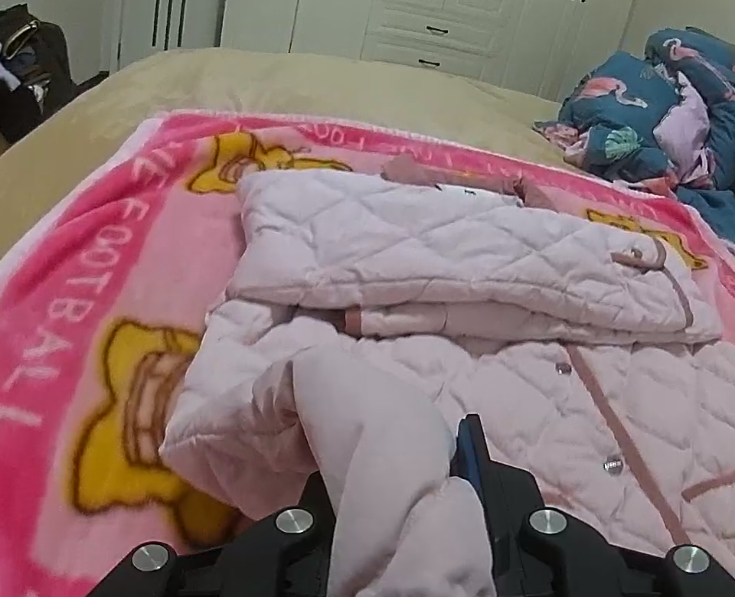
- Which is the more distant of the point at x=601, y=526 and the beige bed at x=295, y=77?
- The beige bed at x=295, y=77 is more distant.
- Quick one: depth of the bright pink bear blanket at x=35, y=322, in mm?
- Roughly 319 mm from the viewpoint.
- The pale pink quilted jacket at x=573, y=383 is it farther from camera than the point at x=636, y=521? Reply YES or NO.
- YES
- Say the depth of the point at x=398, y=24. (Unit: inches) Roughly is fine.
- Maybe 92 in.
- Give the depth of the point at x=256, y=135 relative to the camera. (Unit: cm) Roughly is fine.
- Looks like 64 cm.
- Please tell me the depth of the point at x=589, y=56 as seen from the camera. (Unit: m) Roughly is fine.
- The camera is 2.50 m from the point at x=589, y=56.
